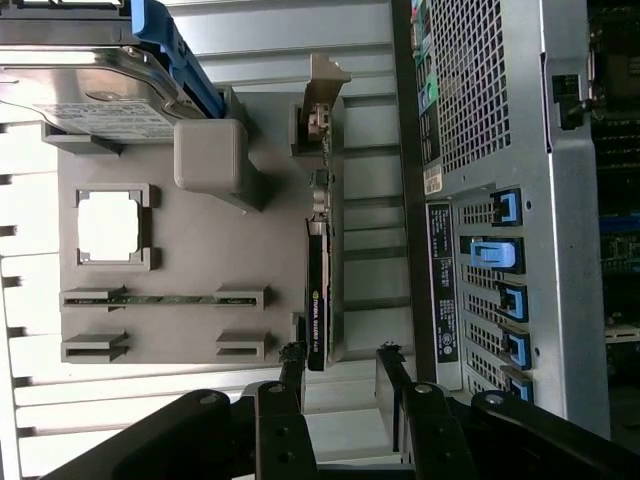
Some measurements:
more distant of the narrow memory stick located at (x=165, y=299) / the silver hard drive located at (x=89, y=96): narrow memory stick
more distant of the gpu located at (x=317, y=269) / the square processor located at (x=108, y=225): square processor
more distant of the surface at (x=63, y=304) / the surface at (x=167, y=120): surface at (x=63, y=304)
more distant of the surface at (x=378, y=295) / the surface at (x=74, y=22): surface at (x=378, y=295)
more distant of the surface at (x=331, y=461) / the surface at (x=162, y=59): surface at (x=331, y=461)
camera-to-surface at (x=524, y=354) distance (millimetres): 163
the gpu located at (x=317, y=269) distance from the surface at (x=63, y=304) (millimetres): 186
